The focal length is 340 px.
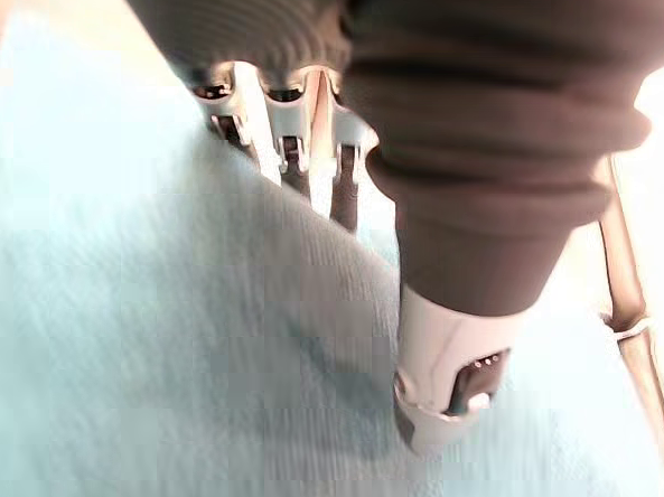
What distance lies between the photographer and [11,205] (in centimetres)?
14.8

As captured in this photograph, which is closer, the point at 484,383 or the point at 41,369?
the point at 484,383

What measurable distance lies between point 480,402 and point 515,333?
0.020m

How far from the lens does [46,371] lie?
0.135m

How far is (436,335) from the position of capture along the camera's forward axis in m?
0.068

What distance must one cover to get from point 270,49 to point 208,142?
7.8cm

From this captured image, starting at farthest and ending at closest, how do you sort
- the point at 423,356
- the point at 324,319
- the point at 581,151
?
the point at 324,319 > the point at 423,356 > the point at 581,151

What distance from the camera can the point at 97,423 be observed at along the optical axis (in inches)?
4.67

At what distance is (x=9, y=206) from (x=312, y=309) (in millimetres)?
138

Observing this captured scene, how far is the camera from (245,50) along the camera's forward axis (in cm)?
7.5

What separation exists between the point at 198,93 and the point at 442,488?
14.4 centimetres

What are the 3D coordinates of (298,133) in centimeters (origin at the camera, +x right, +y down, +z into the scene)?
(-1.2, -4.3, 12.7)

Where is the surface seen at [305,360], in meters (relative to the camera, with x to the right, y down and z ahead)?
(-0.009, 0.038, 0.113)

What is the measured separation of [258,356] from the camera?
4.50 inches

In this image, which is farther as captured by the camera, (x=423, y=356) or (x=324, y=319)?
(x=324, y=319)

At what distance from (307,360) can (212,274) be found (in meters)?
0.049

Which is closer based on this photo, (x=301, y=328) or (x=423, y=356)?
(x=423, y=356)

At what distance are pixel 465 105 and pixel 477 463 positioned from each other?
105mm

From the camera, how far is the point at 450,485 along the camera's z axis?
0.321 feet

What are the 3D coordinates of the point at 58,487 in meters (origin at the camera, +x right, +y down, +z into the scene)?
(-0.097, 0.085, 0.120)

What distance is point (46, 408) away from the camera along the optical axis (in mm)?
129

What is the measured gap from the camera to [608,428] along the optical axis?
98 millimetres

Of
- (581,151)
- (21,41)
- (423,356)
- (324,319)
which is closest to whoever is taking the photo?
(581,151)
